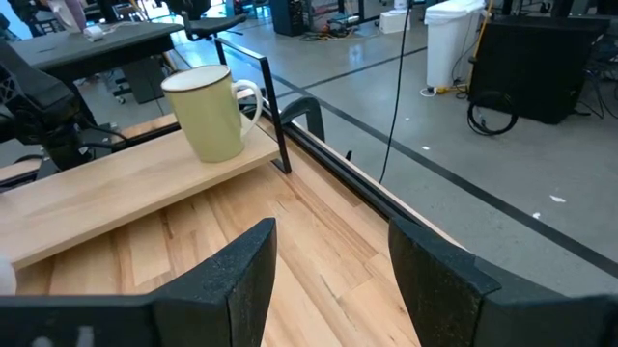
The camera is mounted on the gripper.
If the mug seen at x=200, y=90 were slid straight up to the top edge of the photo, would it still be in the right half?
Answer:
no
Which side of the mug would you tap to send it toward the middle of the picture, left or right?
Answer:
left
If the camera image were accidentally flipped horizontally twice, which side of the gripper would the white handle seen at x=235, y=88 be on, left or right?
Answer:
left
